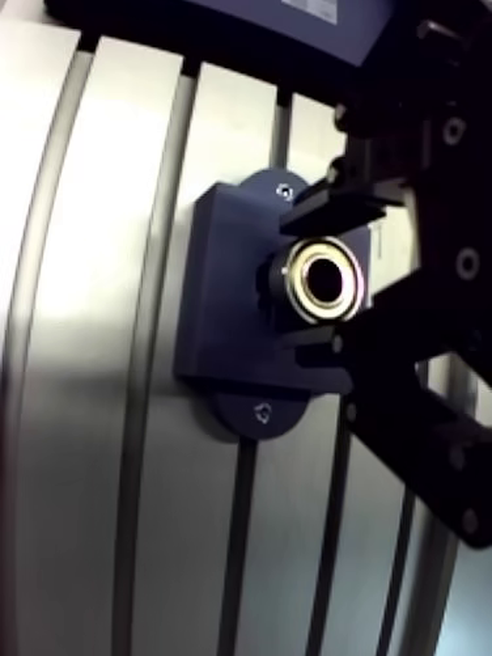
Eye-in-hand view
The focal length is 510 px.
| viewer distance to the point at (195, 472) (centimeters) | 19.9 |
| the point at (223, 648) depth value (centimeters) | 20.2 |
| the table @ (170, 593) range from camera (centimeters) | 18.9 |
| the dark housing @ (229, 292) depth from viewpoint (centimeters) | 18.5 |
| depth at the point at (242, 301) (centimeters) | 18.7 |
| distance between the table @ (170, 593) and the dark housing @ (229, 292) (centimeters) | 12.7 |
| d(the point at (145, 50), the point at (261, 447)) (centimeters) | 18.9 |
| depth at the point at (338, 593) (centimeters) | 22.5 |
